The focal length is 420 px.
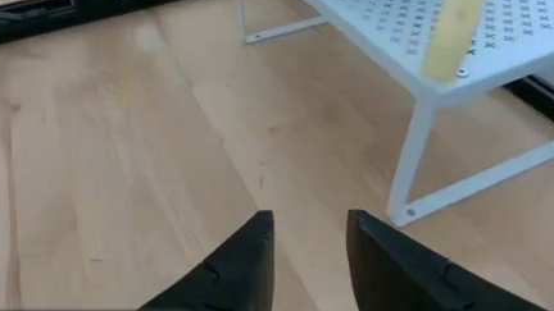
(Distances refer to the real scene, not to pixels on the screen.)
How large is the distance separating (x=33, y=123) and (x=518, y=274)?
459mm

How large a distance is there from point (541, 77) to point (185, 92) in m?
0.38

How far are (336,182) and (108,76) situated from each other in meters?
0.30

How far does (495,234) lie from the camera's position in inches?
12.67

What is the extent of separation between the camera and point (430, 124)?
24.9 cm

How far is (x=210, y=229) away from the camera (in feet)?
1.08

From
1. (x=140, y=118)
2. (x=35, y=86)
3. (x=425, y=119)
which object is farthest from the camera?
(x=35, y=86)

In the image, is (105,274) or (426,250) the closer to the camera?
(426,250)

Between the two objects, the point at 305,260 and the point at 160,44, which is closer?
the point at 305,260

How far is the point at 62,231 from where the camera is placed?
33.0 centimetres

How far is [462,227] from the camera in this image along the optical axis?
327 millimetres

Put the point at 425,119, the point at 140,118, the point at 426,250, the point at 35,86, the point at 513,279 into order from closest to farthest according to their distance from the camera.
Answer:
the point at 426,250, the point at 425,119, the point at 513,279, the point at 140,118, the point at 35,86

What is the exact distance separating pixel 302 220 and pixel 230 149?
10.4 cm

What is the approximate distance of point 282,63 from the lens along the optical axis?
48.6 cm

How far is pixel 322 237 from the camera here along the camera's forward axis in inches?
12.71

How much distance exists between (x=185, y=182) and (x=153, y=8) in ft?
1.11

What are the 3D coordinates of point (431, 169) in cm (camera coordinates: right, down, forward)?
(13.6, 1.2, 36.8)

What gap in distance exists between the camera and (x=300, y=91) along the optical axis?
0.45 metres

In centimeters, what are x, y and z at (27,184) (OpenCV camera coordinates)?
(-22.4, 2.6, 36.4)

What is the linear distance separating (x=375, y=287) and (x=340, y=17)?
0.794 feet

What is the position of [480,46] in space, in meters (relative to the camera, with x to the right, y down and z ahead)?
(0.126, -0.068, 0.258)

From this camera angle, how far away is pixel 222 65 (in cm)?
48.4
